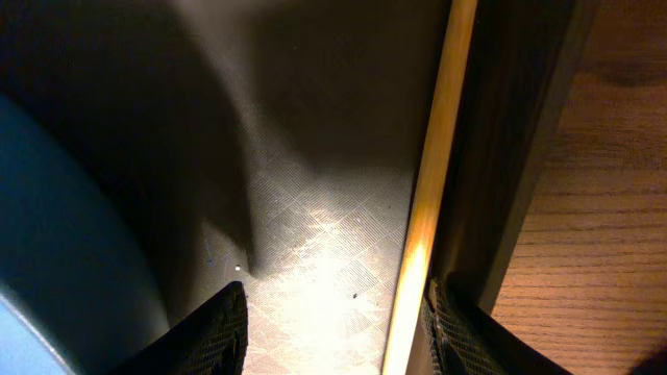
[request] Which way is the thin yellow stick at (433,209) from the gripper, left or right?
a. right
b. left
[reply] a. right
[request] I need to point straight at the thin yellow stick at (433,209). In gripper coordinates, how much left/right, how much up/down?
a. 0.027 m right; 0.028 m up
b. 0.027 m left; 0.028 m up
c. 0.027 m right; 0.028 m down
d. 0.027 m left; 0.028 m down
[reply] a. 0.027 m right; 0.028 m up
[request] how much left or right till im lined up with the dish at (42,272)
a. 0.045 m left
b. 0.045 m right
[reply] a. 0.045 m left
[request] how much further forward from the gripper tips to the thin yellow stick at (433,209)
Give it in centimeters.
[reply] 0.7 cm
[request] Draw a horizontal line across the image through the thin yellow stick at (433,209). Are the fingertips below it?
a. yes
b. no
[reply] a. yes
